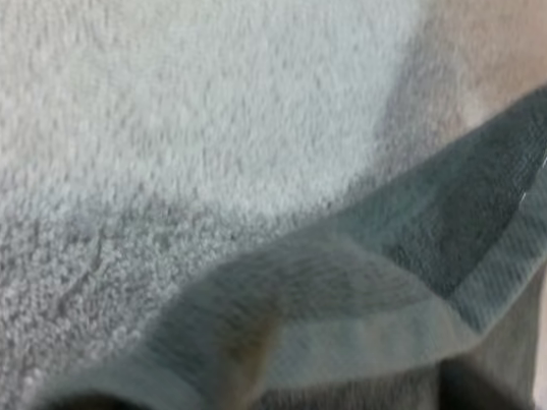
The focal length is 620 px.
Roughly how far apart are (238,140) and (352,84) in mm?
70

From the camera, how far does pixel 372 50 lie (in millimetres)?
255

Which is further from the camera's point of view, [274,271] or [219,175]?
[219,175]

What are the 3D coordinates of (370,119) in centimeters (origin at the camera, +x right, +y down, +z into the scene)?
(4.0, -3.5, 25.6)

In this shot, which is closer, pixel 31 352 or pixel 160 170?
pixel 31 352

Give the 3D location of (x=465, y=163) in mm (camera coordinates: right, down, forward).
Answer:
(61, -13, 197)

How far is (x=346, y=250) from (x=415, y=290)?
0.025m

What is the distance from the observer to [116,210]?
0.530ft

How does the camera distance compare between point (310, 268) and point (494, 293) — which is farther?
point (494, 293)

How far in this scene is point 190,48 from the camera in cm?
17.9

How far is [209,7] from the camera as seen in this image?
185 mm

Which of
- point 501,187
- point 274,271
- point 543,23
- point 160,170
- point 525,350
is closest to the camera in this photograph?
point 274,271

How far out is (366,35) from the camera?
25.1 cm

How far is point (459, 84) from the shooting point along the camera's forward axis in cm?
32.1

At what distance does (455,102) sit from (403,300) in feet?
0.605

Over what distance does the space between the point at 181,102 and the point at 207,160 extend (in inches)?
0.75

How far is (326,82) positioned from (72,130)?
0.108 meters

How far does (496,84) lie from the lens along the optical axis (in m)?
0.360

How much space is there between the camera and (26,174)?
143 millimetres

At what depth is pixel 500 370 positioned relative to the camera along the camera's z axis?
0.897 feet

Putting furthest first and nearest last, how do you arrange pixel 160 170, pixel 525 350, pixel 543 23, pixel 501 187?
pixel 543 23, pixel 525 350, pixel 501 187, pixel 160 170

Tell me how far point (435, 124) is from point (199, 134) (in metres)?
0.148

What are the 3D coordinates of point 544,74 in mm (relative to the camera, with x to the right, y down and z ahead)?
(184, -89, 425)
